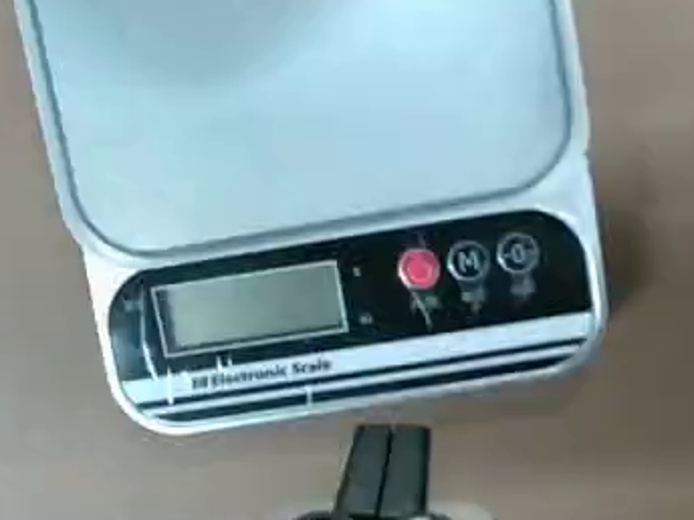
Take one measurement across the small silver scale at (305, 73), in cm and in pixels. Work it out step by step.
True span: about 14.2 cm
Edge pixels: (35, 89), (570, 12)
Apparent span = sqrt((570 - 35)^2 + (89 - 12)^2) = 541 px
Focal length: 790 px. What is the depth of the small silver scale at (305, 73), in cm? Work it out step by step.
Depth = focal length * true span / apparent span = 790 * 14.2 / 541 = 20.7 cm
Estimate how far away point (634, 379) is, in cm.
25.5
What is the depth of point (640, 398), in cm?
25.5
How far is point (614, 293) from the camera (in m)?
0.252
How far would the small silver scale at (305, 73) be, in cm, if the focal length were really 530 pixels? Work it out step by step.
Depth = focal length * true span / apparent span = 530 * 14.2 / 541 = 13.9 cm
